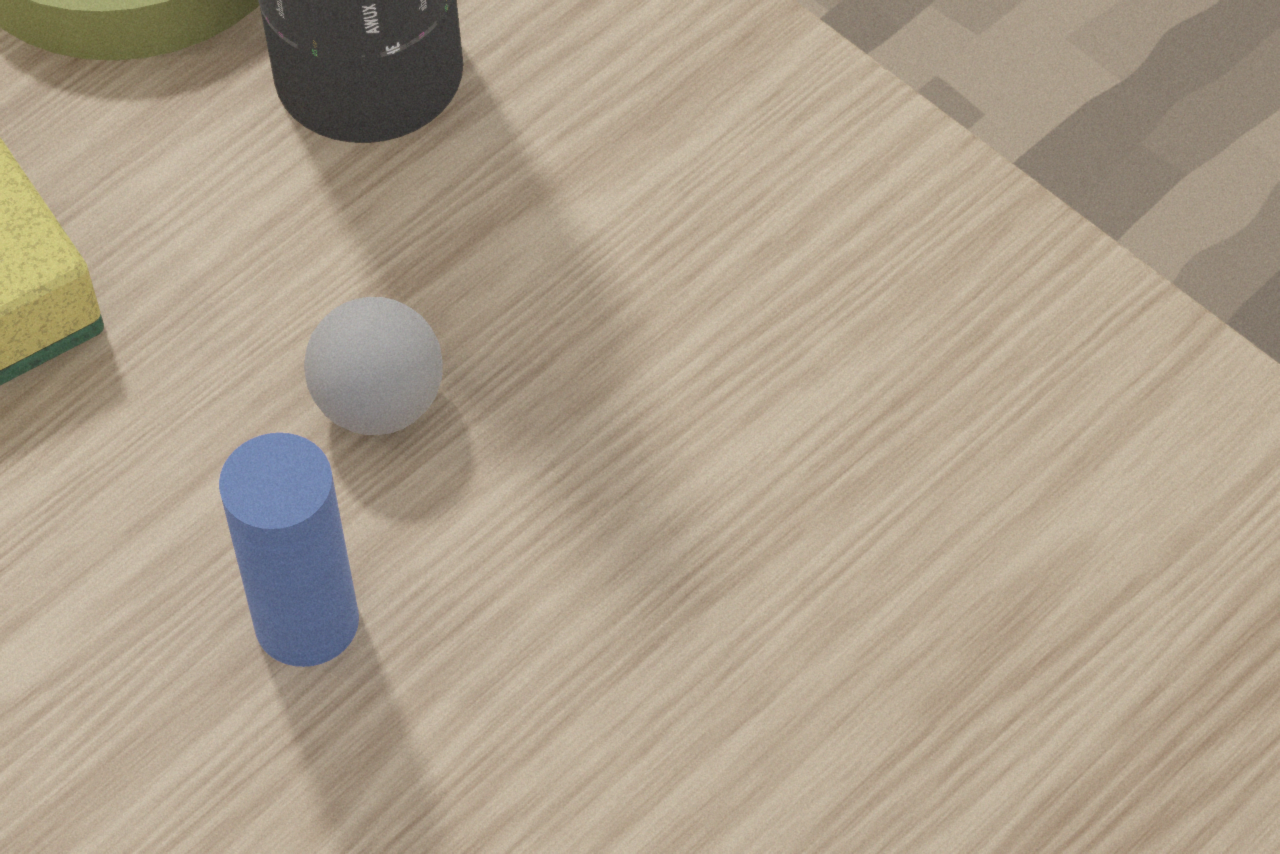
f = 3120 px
Relative to the camera, the ball at pixel (373, 365) sits at a depth of 879 millimeters.
As the crow flies, the cylinder at pixel (290, 548) to the ball at pixel (373, 365) is 82 millimeters.
From where the picture was taken, the point at (400, 757) is about 853 millimeters away.
The image puts the cylinder at pixel (290, 548) at a depth of 815 millimeters.
The point at (959, 743) is at a depth of 853 millimeters.
Checking the point at (917, 252) against the point at (1048, 157), the one with less depth is the point at (917, 252).
The point at (1048, 157) and the point at (959, 743) sit about 1218 millimeters from each other.
